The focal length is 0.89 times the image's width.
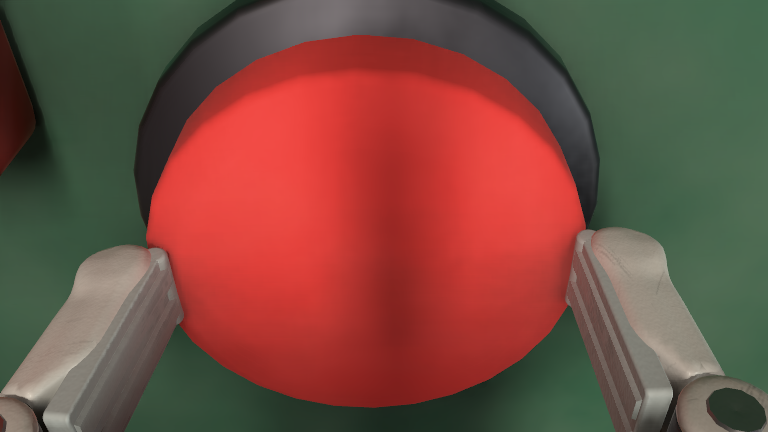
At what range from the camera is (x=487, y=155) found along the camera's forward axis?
10.1 cm

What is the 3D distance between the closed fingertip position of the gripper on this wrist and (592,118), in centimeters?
5.2

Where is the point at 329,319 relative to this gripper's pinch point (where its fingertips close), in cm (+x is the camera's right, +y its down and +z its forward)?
(-0.6, 1.0, 0.1)

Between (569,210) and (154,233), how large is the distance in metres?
0.068

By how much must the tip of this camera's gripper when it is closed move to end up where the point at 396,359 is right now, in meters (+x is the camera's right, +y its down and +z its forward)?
(0.006, 0.018, 0.007)

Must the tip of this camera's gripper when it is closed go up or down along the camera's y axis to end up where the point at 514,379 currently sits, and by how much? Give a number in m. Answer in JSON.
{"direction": "down", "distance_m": 0.033}

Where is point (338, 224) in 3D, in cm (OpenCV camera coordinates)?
(-0.7, 0.1, 10.8)

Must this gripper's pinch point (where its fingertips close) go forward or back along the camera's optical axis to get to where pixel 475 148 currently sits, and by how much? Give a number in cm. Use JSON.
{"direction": "back", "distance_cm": 1.9}

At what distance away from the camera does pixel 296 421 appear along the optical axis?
0.612ft

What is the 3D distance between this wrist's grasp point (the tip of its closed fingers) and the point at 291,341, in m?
0.020

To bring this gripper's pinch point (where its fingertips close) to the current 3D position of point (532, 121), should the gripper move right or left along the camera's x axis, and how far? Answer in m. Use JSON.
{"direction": "right", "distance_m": 0.026}

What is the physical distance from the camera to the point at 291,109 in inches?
3.87

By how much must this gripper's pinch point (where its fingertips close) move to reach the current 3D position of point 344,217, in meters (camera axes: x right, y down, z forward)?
(-0.003, -0.008, -0.013)

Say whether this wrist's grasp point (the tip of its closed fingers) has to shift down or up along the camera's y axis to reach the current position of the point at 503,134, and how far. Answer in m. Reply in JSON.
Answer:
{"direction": "up", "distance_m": 0.021}

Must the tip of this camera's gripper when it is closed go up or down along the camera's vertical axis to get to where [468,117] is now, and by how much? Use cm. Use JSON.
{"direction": "up", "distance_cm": 2.3}

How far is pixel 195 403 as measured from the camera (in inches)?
7.14

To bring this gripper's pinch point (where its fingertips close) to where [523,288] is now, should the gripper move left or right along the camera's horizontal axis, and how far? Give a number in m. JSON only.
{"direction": "right", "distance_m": 0.027}

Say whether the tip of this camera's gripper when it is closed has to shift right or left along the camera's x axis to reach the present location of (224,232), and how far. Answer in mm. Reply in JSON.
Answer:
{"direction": "left", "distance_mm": 22}

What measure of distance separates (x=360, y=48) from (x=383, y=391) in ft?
0.216

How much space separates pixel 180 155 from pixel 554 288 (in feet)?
0.213
